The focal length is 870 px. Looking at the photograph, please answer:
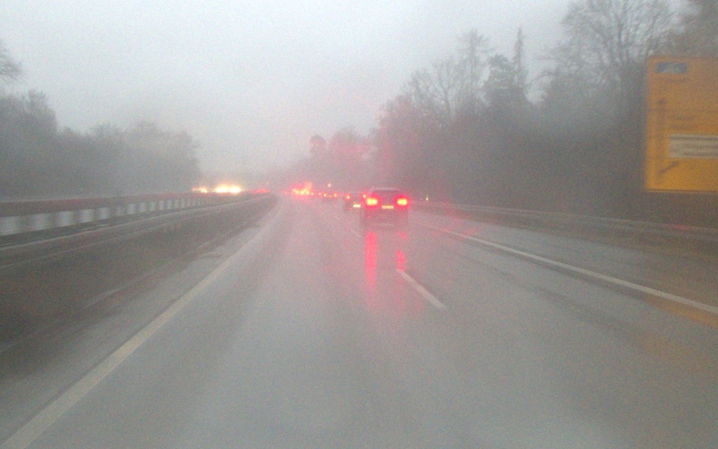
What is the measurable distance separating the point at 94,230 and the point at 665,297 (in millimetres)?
18126

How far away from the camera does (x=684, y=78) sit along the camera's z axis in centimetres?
2677

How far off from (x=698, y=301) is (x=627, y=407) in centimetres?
2229

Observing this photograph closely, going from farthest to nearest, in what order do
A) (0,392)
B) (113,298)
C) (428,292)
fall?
(428,292), (113,298), (0,392)

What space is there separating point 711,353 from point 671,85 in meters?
7.86

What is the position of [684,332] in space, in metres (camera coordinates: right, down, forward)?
(9.93, 3.13, 26.93)

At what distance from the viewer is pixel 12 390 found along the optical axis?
6.89 m

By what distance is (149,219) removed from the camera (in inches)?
843

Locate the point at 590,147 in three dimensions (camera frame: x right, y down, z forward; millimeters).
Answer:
(7204, -2303, 27306)

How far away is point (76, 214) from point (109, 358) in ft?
25.0

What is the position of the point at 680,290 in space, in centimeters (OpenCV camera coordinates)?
(922, 180, 2531)

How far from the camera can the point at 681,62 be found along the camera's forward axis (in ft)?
82.3

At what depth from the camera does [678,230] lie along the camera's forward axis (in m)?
26.9

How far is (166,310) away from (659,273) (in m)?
19.9

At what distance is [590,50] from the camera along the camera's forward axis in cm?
2710

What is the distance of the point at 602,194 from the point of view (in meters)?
27.2

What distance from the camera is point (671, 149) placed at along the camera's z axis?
26.8 meters

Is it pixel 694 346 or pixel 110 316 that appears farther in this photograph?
pixel 694 346

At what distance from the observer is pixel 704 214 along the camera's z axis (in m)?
26.8

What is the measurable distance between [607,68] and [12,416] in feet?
79.5

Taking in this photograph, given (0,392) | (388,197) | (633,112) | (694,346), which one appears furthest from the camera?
(388,197)

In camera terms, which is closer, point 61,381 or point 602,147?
point 61,381

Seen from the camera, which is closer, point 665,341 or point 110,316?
point 110,316
